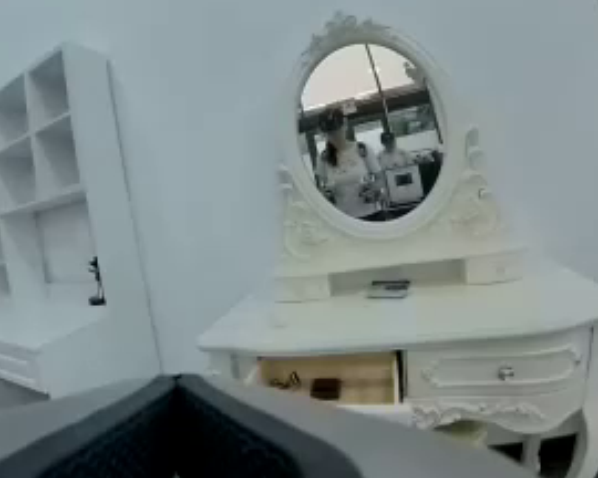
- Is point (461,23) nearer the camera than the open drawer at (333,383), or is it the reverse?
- the open drawer at (333,383)
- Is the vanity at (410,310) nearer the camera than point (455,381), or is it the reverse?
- point (455,381)
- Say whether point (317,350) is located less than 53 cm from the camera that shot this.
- no
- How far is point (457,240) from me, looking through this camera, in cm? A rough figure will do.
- about 104 cm
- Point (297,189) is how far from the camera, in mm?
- about 1103 mm
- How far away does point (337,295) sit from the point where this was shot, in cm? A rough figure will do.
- about 105 cm
